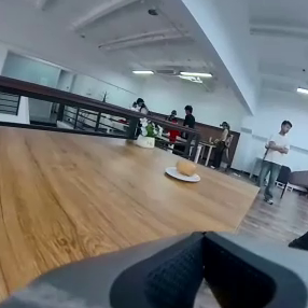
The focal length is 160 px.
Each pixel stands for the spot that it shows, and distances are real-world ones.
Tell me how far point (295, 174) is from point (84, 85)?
281.29 inches

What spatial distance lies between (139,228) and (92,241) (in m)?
0.091

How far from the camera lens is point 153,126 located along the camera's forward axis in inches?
43.85

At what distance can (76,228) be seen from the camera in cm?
25.9

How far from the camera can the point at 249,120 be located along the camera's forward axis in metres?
4.559

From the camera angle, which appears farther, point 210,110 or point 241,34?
point 210,110

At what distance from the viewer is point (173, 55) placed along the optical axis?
16.619 ft

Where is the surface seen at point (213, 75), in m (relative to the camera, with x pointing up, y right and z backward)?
(2.567, 1.848, -4.686)

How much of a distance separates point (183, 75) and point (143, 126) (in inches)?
190.63

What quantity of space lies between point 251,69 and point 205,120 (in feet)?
8.200

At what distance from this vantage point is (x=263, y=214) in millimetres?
2104

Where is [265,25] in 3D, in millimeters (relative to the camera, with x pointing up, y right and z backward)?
(2485, 1957, -2071)

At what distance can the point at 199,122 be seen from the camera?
18.141ft

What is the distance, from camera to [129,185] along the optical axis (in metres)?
0.477

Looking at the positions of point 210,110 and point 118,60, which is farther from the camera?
point 118,60

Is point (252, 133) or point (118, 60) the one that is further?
point (118, 60)

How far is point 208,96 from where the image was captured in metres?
5.318
